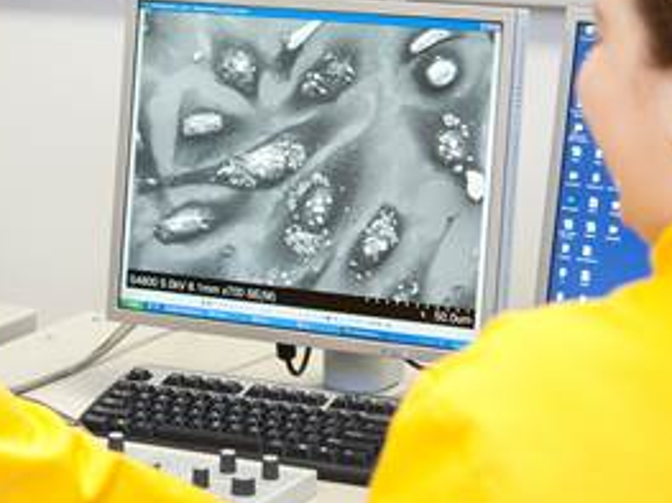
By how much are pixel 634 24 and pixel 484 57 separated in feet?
3.45

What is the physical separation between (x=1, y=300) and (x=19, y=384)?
3.30ft

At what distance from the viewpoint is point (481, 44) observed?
227 centimetres

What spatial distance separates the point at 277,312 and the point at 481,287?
0.69 feet

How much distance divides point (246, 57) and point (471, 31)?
234 millimetres

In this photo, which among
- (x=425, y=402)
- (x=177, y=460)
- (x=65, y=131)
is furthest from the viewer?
(x=65, y=131)

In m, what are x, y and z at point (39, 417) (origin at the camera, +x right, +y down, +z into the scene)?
(-0.21, 0.12, 1.64)

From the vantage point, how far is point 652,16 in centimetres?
121

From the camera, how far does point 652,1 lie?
3.95 ft

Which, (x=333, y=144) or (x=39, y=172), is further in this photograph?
(x=39, y=172)

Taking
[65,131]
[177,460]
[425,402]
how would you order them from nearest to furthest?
[425,402]
[177,460]
[65,131]

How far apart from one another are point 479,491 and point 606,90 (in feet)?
0.79

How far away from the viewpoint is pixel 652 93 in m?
1.22

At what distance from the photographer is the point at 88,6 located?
3256 mm

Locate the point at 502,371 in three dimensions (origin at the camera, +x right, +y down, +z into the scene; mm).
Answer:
(81, 59, 1162)

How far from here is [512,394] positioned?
1150 millimetres

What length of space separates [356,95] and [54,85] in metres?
1.08

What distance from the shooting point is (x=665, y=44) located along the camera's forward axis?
3.96 feet

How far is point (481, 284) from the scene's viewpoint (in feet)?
7.45

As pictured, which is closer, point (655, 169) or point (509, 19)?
point (655, 169)

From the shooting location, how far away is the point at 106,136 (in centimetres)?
329

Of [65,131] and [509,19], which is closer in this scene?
[509,19]

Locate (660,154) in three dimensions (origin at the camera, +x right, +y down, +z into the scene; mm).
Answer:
(168, -51, 1229)
